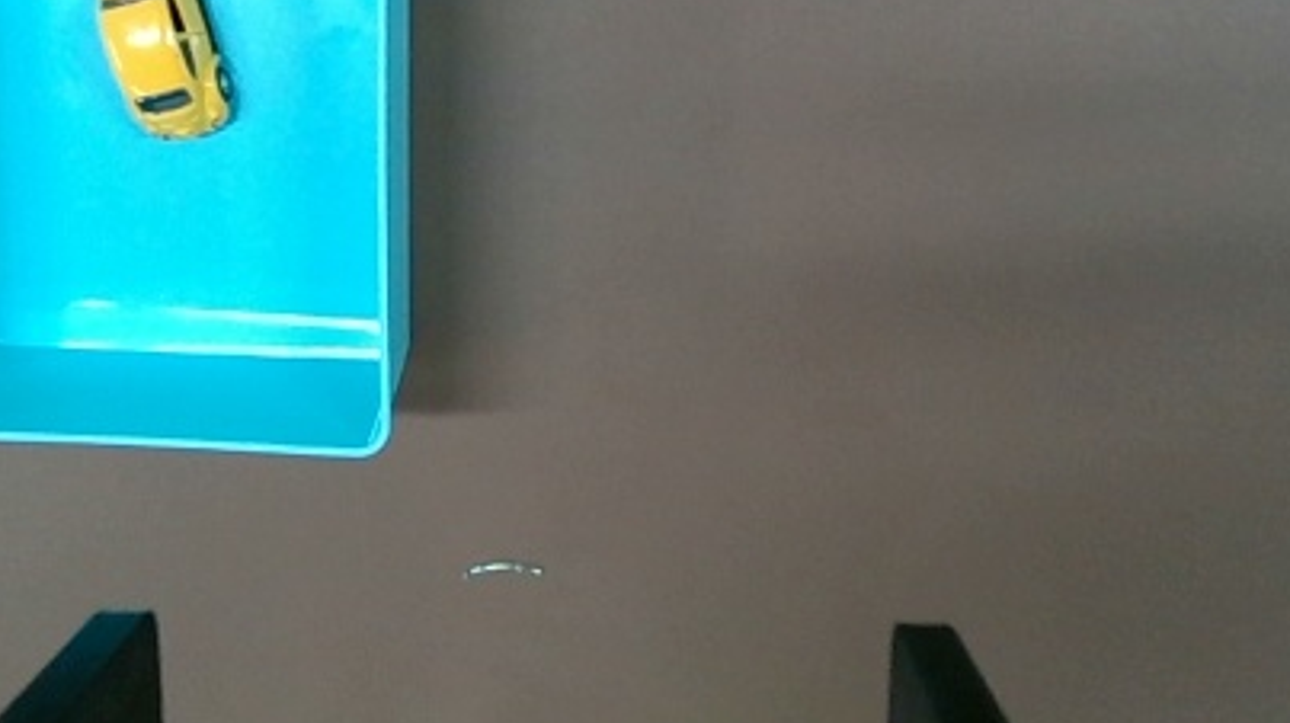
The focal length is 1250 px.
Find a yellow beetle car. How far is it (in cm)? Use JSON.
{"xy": [164, 59], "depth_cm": 58.1}
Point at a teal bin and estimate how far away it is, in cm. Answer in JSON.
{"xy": [65, 273], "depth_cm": 63.8}
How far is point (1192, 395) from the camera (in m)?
0.642
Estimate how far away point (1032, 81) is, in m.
0.604
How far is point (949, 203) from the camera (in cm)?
61.9
